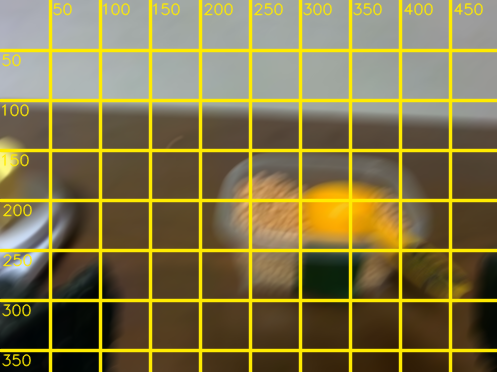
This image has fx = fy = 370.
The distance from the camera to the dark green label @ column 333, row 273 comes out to 27.2cm.
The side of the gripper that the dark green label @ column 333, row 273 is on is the right.
